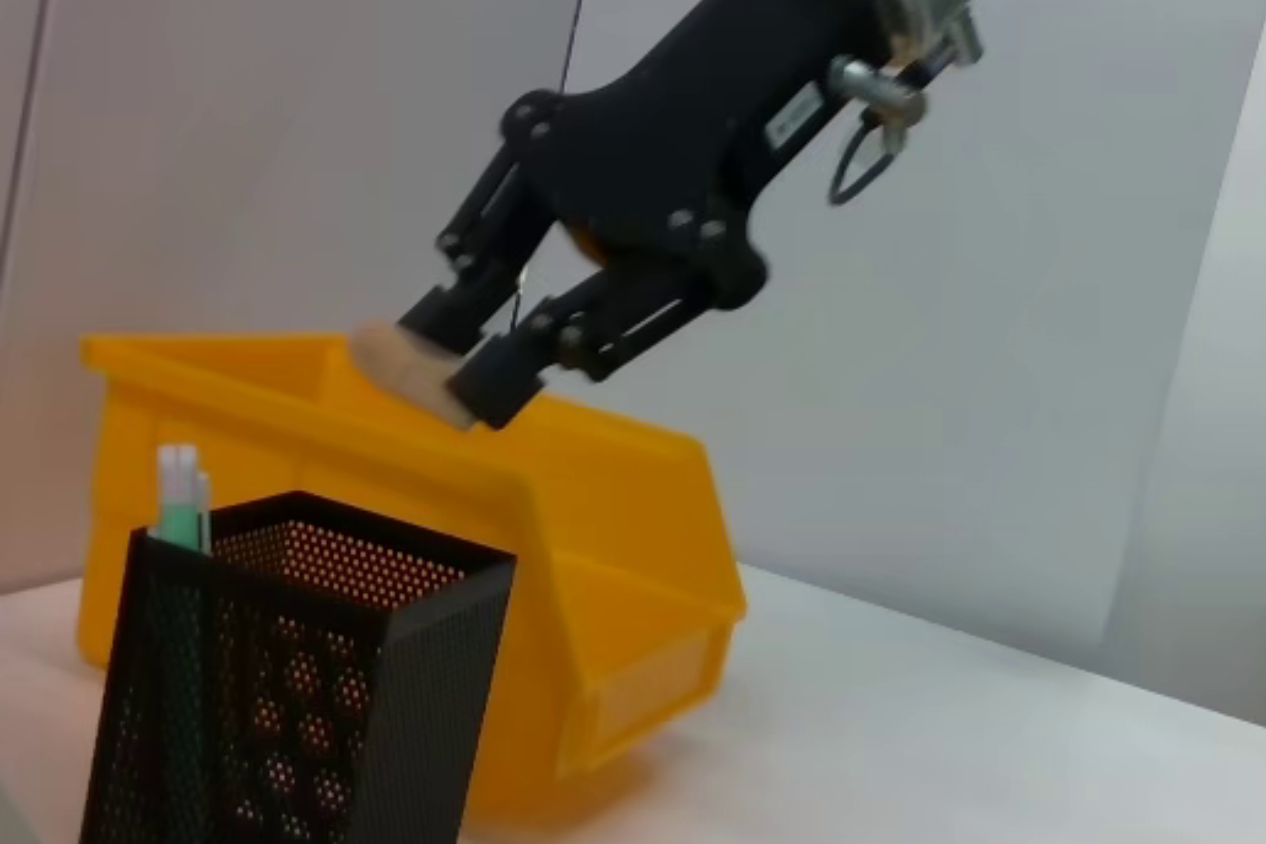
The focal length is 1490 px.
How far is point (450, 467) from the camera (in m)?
0.475
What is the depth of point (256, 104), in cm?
68.0
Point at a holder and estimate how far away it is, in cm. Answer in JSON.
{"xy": [283, 739], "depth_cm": 35.8}
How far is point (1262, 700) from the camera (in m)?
2.791
